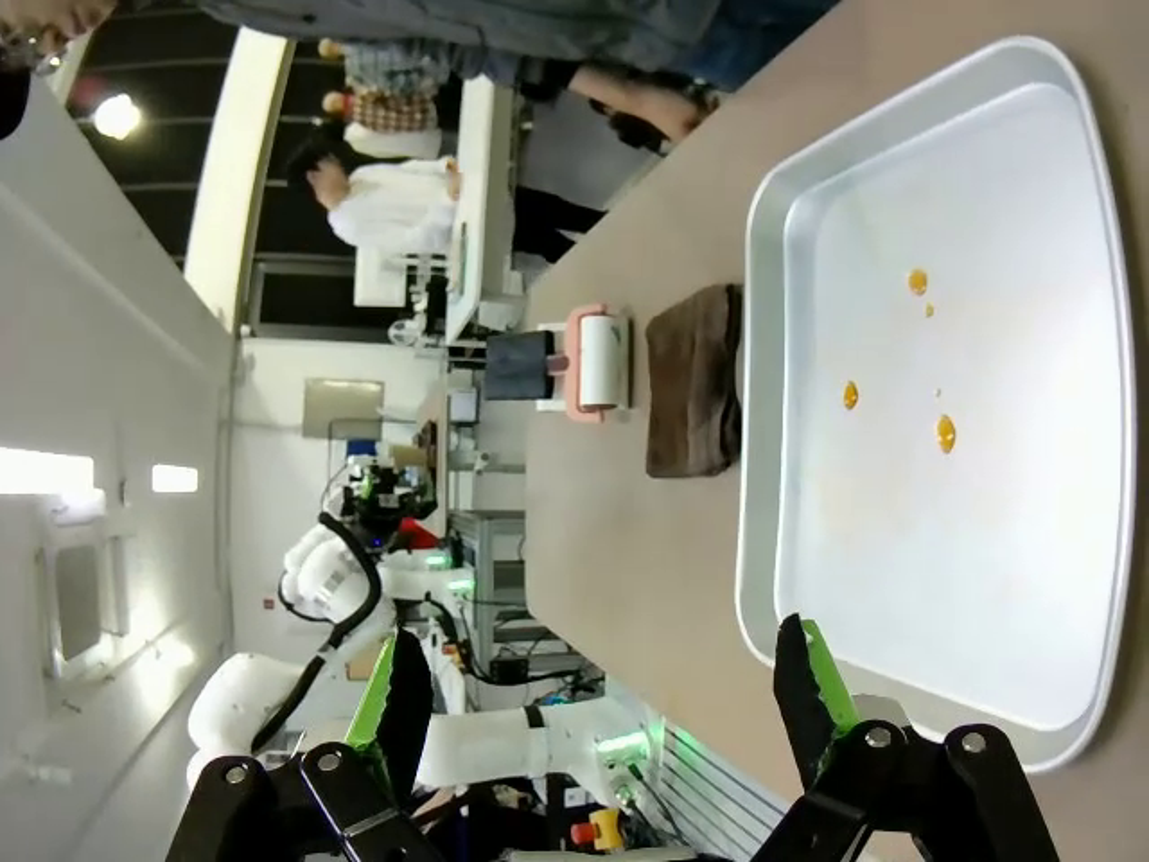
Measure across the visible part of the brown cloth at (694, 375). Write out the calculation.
True size ≈ 16.6 cm
Edge pixels: (694, 295), (694, 476)
Size in pixels = 476 − 295 = 181 px
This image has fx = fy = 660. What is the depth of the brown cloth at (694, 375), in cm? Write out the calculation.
Distance = focal length × true size ÷ size in pixels = 660 × 16.6 ÷ 181 = 60.5 cm
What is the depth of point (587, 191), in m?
3.29
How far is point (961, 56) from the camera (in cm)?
28.7
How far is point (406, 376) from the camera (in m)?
6.22
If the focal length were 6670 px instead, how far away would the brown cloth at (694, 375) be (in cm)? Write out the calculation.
Distance = focal length × true size ÷ size in pixels = 6670 × 16.6 ÷ 181 = 611.7 cm
